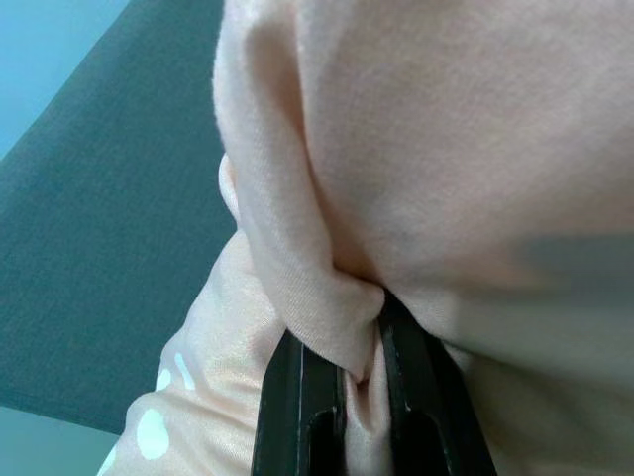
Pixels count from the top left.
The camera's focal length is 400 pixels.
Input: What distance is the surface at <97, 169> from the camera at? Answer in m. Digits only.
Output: 0.359
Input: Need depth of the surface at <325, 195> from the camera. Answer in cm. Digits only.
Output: 6.1
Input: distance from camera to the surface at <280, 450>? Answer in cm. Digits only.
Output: 6.0
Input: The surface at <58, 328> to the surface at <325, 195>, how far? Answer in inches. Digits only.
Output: 13.2
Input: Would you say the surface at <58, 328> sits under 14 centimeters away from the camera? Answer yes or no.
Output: no
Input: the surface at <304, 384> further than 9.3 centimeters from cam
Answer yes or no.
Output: no
